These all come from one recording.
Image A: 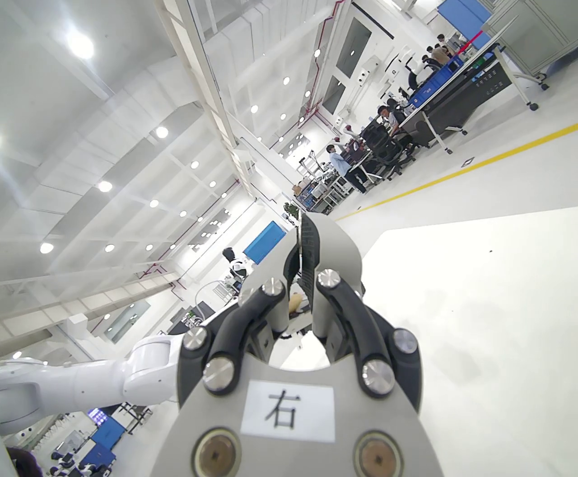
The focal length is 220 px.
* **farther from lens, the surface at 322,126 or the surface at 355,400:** The surface at 322,126
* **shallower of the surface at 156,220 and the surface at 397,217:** The surface at 397,217
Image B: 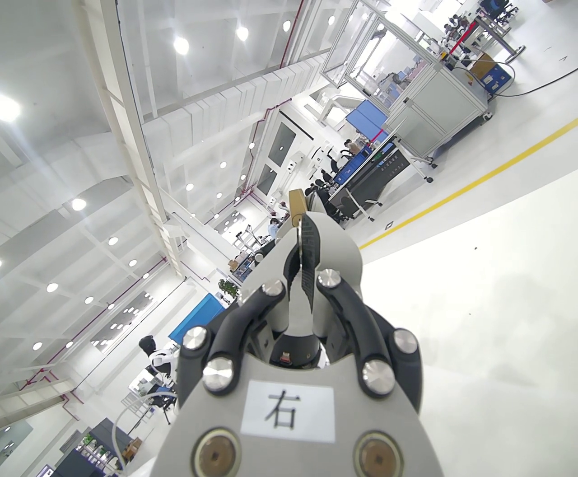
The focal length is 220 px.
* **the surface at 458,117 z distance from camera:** 6.8 ft
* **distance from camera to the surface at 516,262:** 0.8 ft
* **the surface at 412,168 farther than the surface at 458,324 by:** 8.9 ft
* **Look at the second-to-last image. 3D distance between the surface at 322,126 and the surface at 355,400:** 23.7 ft
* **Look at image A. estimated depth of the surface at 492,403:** 0.6 ft
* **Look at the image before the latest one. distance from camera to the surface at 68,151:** 8.6 ft
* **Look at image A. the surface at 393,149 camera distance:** 11.4 ft
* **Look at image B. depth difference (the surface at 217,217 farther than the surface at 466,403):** 21.2 ft
